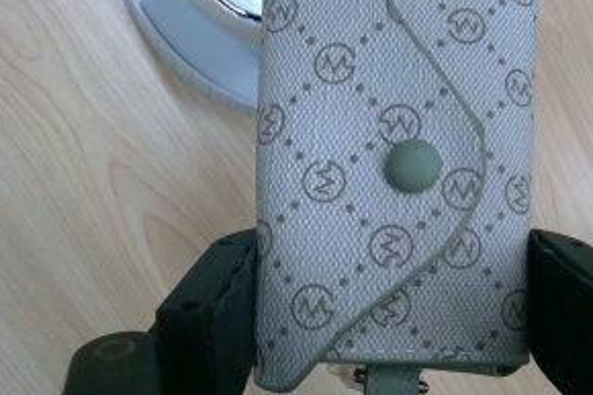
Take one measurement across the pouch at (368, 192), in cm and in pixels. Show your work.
Physical span ≈ 5.3 cm
Edges: (258, 190), (528, 196)
Apparent span = √((528 − 258)² + (196 − 190)²) = 270 px
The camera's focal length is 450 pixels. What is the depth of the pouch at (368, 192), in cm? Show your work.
Depth = focal length × physical span ÷ apparent span = 450 × 5.3 ÷ 270 = 8.8 cm
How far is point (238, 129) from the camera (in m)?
0.22
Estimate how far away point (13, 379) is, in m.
0.19
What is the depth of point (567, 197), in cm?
30.2
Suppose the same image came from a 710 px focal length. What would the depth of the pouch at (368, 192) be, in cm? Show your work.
Depth = focal length × physical span ÷ apparent span = 710 × 5.3 ÷ 270 = 13.9 cm
